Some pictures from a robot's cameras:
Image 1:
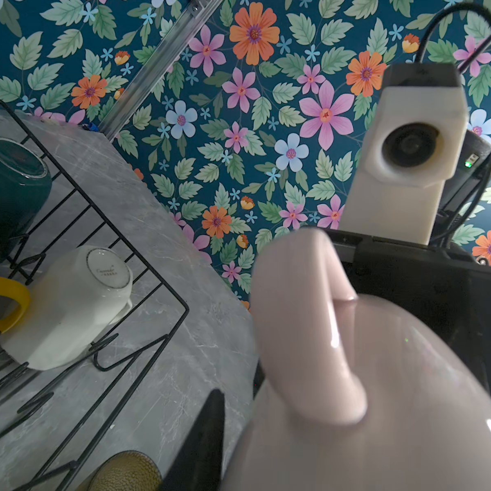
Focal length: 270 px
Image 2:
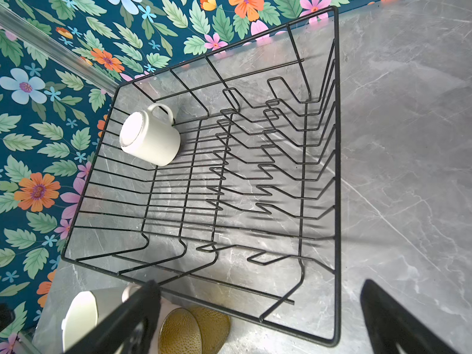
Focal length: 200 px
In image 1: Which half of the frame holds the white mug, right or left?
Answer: left
